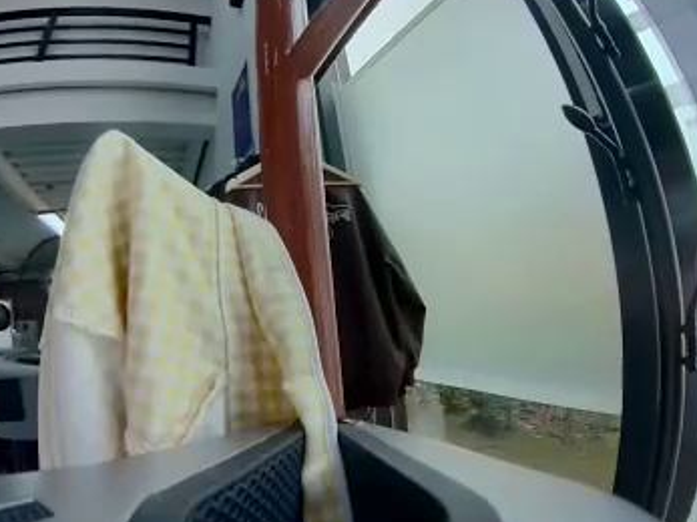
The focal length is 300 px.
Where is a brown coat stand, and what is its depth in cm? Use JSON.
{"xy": [294, 49], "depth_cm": 14.7}
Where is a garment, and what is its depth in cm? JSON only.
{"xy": [378, 302], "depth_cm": 83.4}
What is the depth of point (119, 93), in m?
1.73
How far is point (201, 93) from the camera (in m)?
2.03
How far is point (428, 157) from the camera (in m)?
0.91
